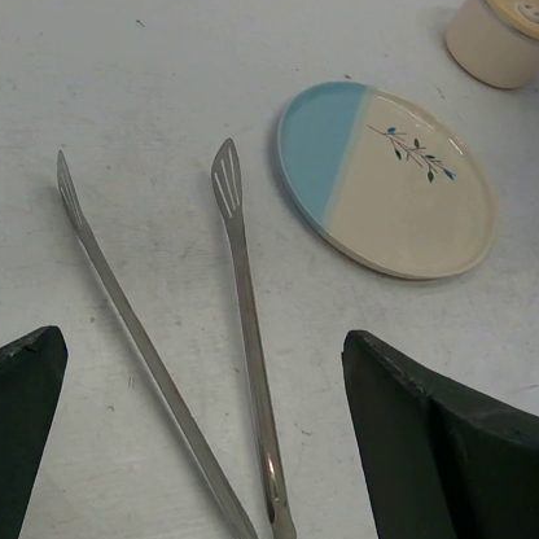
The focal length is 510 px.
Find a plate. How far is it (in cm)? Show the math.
Location: (382, 180)
Opposite edges: (282, 114), (487, 250)
Size in pixels = √((487 − 282)² + (250 − 114)²) = 246 px
Physical size ≈ 20.7 cm
Depth = focal length × physical size / size in pixels = 510 × 20.7 / 246 = 42.9 cm
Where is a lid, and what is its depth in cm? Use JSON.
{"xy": [521, 0], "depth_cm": 53.3}
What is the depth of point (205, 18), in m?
0.482
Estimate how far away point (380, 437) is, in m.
0.114
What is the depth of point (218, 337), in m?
0.329
